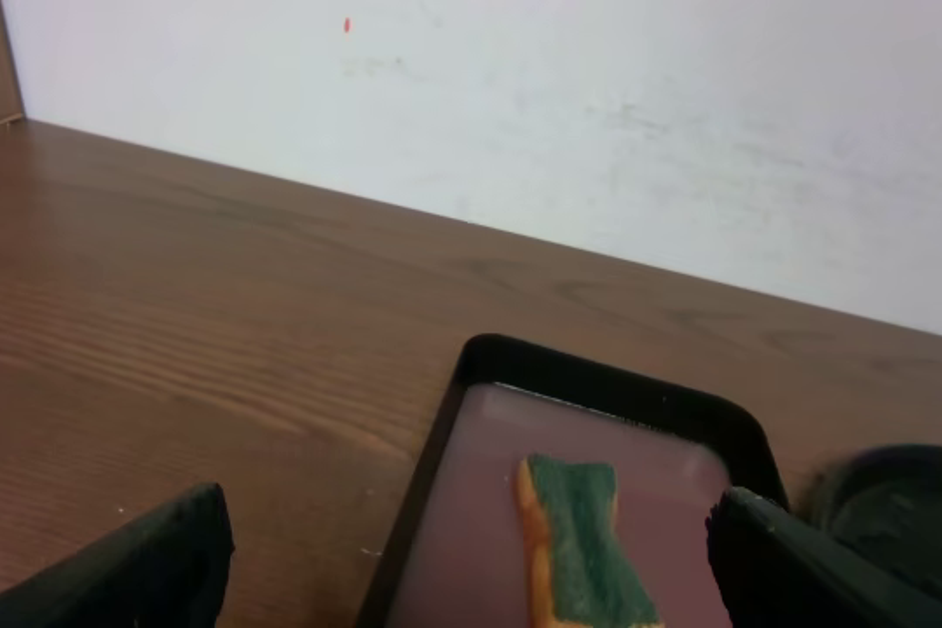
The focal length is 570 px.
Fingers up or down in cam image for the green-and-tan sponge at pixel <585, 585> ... down
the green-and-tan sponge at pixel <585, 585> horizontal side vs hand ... right
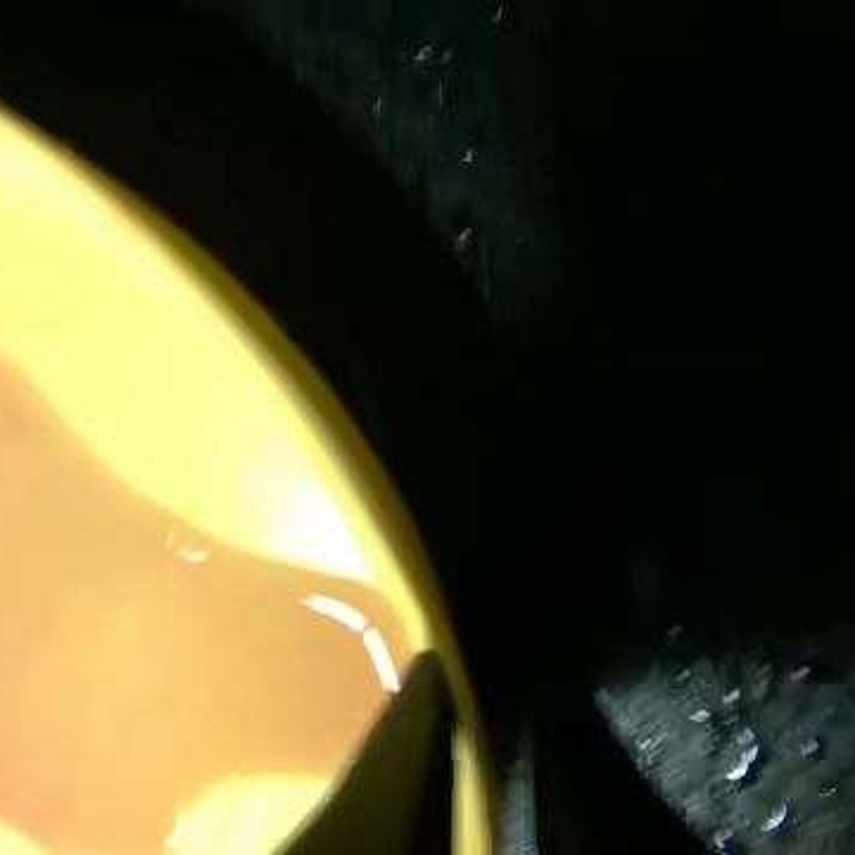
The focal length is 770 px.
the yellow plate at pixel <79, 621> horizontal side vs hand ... left
